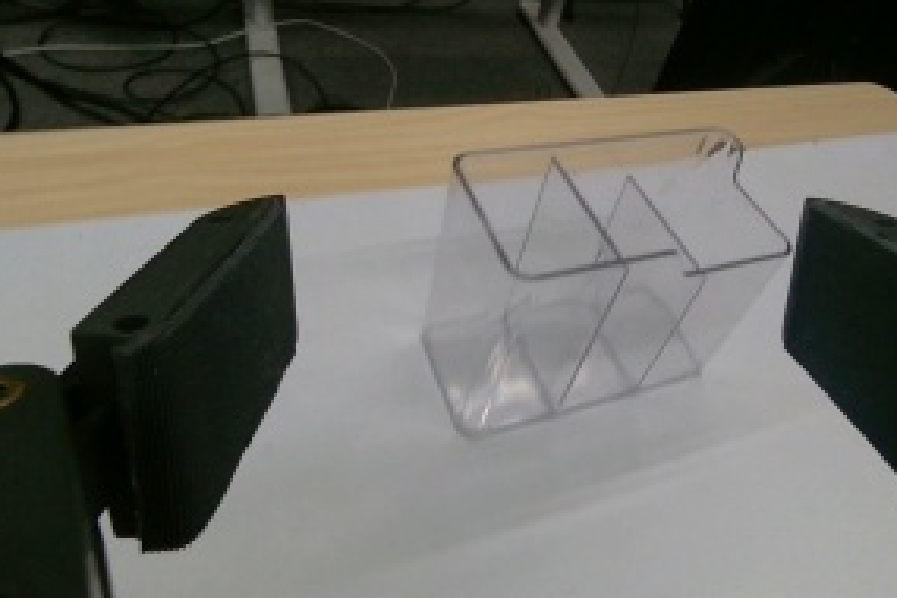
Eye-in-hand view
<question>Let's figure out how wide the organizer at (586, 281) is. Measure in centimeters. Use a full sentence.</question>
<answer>The span of the organizer at (586, 281) from edge to edge is 14.5 centimeters.</answer>
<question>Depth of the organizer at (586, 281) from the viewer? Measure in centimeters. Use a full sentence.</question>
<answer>The depth of the organizer at (586, 281) is 22.6 centimeters.</answer>
